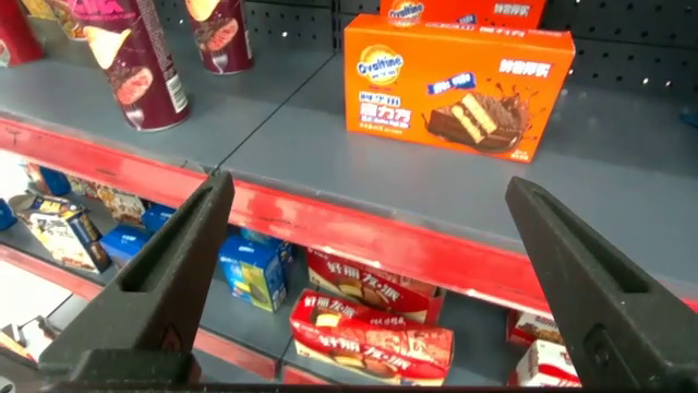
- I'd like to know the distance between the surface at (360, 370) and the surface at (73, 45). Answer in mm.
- Going straight from the surface at (360, 370) to the surface at (73, 45) covers 671 mm.
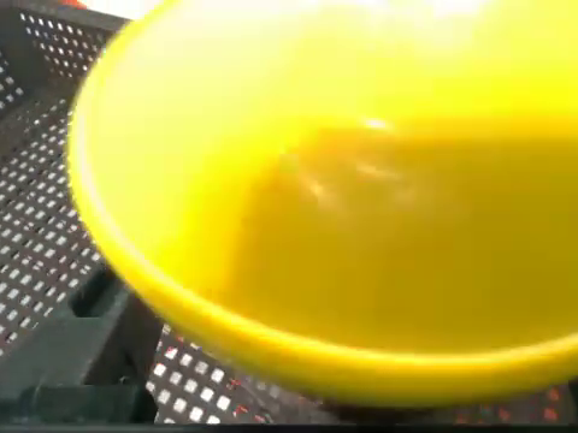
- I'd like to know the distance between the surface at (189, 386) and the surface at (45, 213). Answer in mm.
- Going straight from the surface at (189, 386) to the surface at (45, 213) covers 194 mm.
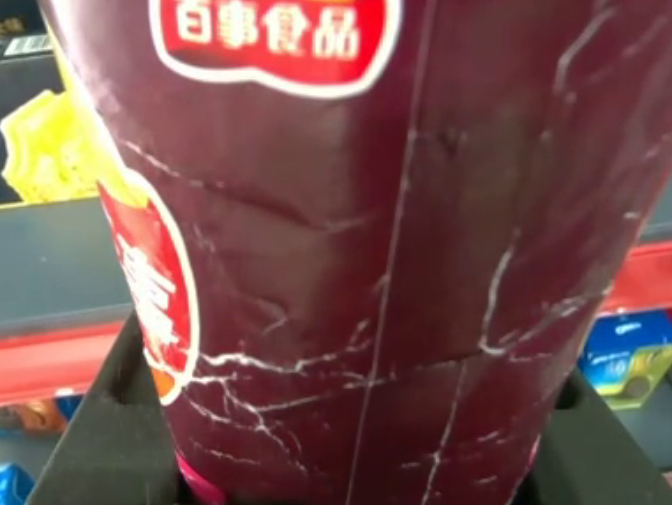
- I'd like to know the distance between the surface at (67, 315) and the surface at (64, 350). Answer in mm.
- Going straight from the surface at (67, 315) to the surface at (64, 350) covers 20 mm.
